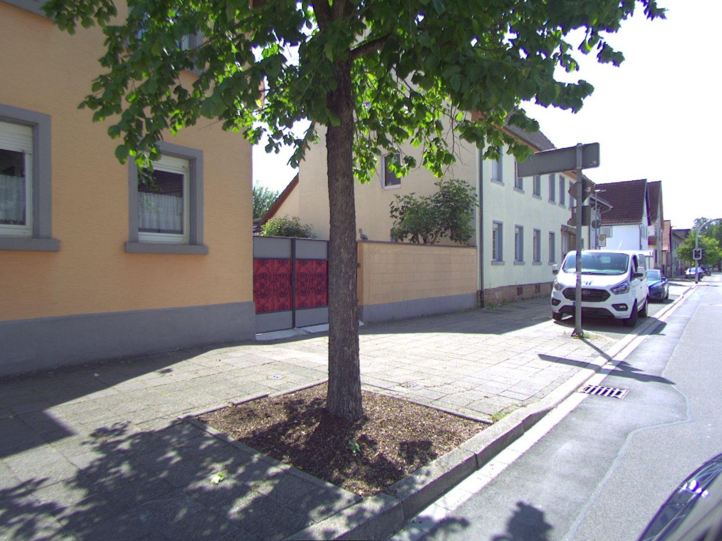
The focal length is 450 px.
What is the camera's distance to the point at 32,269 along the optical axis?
17.3 ft

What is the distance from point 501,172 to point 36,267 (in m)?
16.0

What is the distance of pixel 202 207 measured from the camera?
7208mm

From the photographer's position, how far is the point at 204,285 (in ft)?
23.9

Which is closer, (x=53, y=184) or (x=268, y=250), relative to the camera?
(x=53, y=184)

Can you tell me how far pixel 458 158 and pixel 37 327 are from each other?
5257 millimetres

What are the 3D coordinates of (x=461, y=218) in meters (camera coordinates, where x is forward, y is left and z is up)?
(14.24, -3.12, 1.57)

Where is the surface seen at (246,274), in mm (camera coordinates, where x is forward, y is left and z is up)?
(8010, 2093, -75)

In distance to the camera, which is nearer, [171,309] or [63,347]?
[63,347]

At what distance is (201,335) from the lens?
7.18 m

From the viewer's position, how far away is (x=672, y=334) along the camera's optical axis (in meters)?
10.7

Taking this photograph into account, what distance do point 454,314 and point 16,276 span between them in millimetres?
10461

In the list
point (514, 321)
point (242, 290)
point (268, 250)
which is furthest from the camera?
point (514, 321)

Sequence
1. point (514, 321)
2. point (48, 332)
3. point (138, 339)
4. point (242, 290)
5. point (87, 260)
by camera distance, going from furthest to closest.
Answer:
point (514, 321)
point (242, 290)
point (138, 339)
point (87, 260)
point (48, 332)

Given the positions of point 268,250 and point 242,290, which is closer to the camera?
point 242,290

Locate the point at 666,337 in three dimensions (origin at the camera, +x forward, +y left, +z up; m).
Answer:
(10.12, -6.55, -1.39)

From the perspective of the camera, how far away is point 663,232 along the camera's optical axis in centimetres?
6188

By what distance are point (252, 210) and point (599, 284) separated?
893 centimetres

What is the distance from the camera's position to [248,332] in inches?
315

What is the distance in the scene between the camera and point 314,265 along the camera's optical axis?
9624 mm

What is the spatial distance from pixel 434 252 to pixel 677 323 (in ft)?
21.9

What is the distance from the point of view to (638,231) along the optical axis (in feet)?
156

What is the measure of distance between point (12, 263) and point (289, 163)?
3507mm
